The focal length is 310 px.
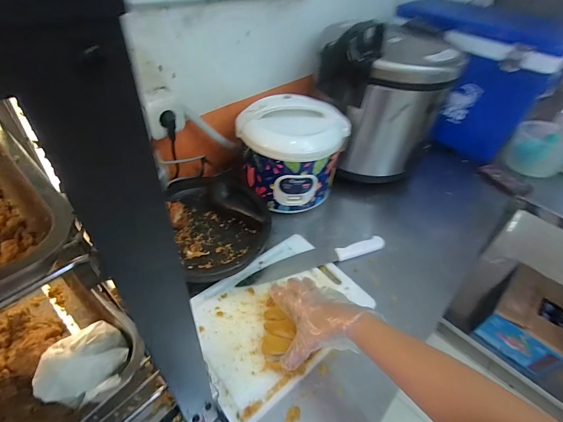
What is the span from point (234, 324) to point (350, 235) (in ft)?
1.682

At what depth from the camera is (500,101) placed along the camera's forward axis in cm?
91.1

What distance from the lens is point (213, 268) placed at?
2.010 ft

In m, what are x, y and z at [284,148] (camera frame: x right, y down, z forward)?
(0.006, -0.147, 0.714)

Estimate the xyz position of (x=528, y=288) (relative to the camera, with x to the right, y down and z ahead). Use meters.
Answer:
(1.017, 0.319, 1.256)

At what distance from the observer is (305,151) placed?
71.1 cm

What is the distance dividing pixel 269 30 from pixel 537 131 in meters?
0.867

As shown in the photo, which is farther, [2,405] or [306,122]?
[306,122]

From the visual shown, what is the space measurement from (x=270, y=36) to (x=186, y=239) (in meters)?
0.531

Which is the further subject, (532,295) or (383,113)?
(532,295)

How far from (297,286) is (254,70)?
0.552m

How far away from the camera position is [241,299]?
2.000 ft

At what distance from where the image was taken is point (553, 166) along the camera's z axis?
995mm

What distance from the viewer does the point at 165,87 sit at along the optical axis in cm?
62.6

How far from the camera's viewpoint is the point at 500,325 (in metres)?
1.211

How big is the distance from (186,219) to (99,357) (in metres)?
0.418

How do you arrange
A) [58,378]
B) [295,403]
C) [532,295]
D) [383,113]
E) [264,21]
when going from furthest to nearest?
[532,295]
[383,113]
[264,21]
[295,403]
[58,378]

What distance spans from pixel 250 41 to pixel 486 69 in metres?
0.672

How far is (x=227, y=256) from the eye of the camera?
63.8 centimetres

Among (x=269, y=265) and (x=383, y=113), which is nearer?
(x=269, y=265)

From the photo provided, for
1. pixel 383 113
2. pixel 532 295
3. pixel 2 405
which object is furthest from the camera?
pixel 532 295

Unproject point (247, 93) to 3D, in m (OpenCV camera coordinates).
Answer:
(-0.090, -0.308, 0.797)

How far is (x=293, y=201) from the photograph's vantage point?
75.9cm
